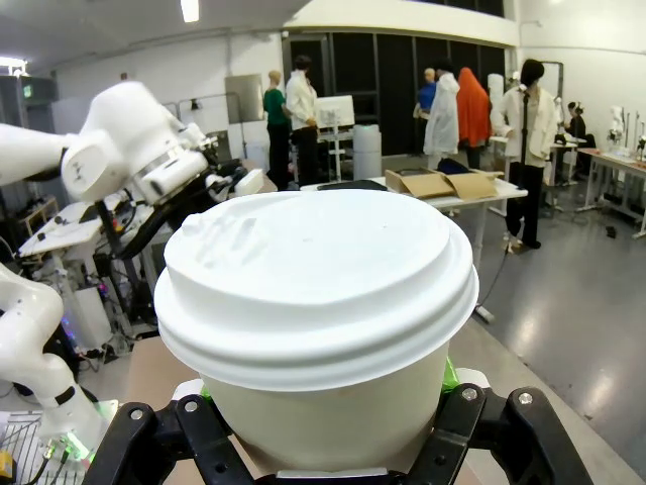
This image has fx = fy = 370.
<question>Out of pixel [394, 30] and pixel [78, 44], which one is the farther away?</question>
<answer>Pixel [394, 30]</answer>
<question>Out of pixel [31, 95] and pixel [152, 55], which one is the farther away?</question>
<answer>Pixel [152, 55]</answer>
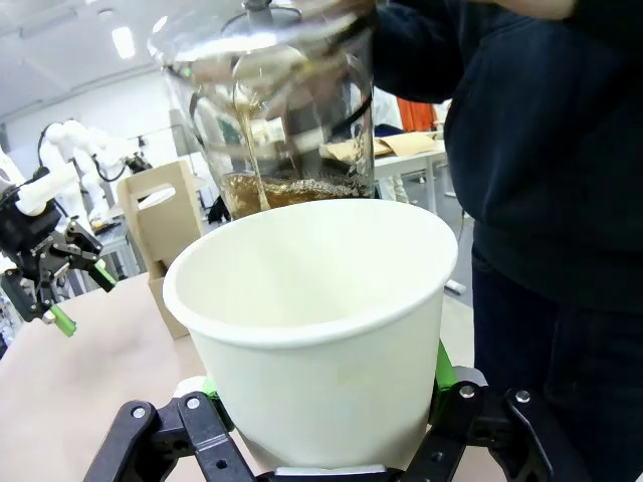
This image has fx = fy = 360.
<question>Out of pixel [108, 279] and pixel [90, 78], which one is the farther away?</question>
<answer>Pixel [90, 78]</answer>
<question>Out of pixel [92, 86] and pixel [57, 360], which one is the farther away?</question>
<answer>Pixel [92, 86]</answer>
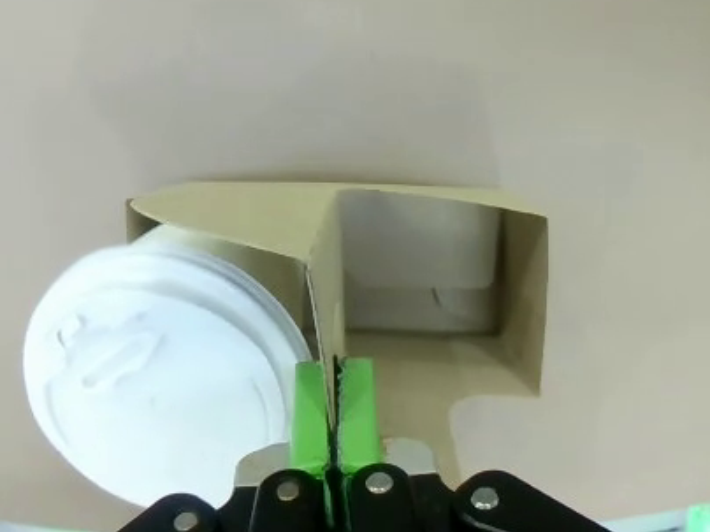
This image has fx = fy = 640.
<question>Out of pixel [232, 362] and pixel [510, 37], which one is the farther away?</question>
<answer>Pixel [510, 37]</answer>
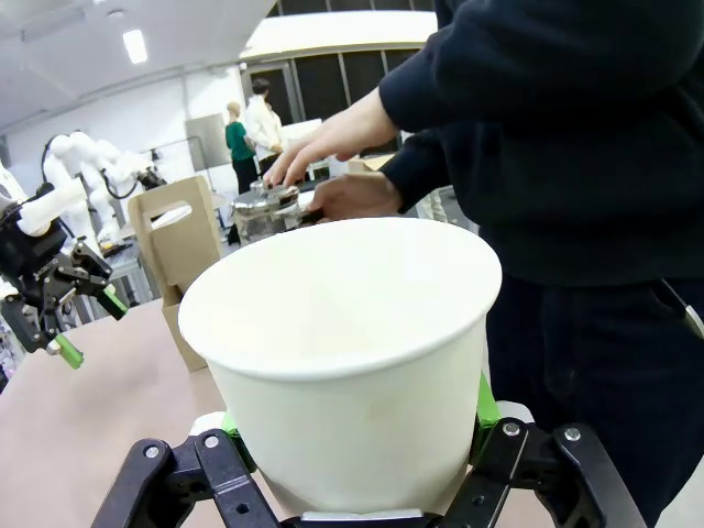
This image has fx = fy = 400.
<question>Out of pixel [161, 256] and pixel [609, 499], which one is the farther away?</question>
<answer>Pixel [161, 256]</answer>
